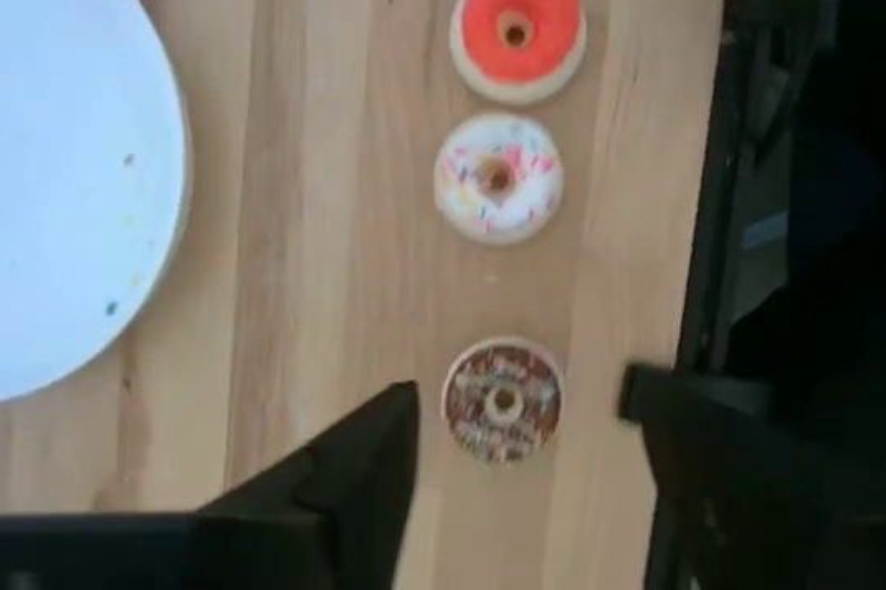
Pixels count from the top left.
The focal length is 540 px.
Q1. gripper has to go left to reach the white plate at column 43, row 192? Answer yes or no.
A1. yes

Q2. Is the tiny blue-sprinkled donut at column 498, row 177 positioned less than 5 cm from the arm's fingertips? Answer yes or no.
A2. no

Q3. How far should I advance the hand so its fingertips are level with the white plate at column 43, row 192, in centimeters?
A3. The white plate at column 43, row 192: 11.7 cm.

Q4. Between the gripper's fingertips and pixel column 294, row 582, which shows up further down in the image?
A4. In the image, pixel column 294, row 582 appears further down.

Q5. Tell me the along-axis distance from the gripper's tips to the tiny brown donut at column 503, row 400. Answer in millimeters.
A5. About 95 mm, forward only.

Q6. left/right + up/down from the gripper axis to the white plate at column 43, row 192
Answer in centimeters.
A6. Move 18.5 cm to the left and 2.3 cm up.

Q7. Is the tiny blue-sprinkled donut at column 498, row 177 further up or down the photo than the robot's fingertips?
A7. In the photo, the tiny blue-sprinkled donut at column 498, row 177 appears further up.

